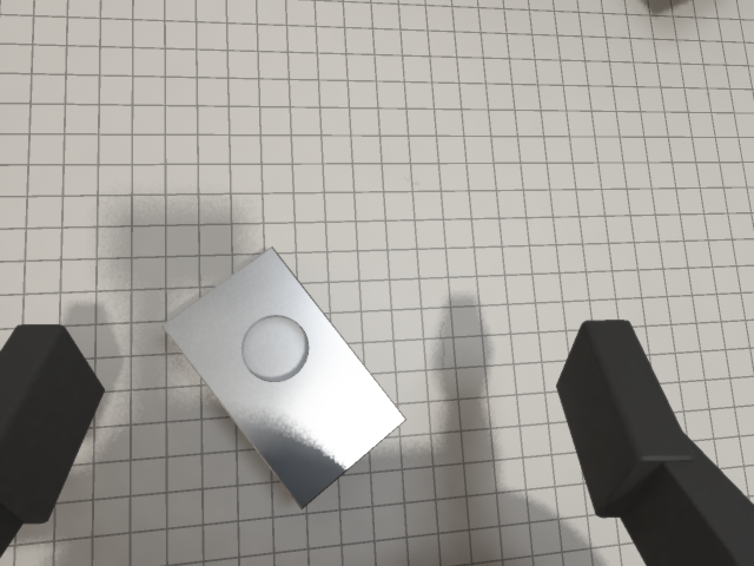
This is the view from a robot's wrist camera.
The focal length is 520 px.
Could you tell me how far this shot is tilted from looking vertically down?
Approx. 12 degrees

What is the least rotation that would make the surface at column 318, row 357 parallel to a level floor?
Approx. 0 degrees

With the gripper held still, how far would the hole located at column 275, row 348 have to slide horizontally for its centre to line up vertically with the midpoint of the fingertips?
Approx. 1.3 cm

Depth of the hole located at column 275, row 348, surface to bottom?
Approx. 0.6 cm

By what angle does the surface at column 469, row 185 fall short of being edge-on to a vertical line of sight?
Approx. 90 degrees

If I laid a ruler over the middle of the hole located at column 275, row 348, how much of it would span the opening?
Approx. 1.8 cm

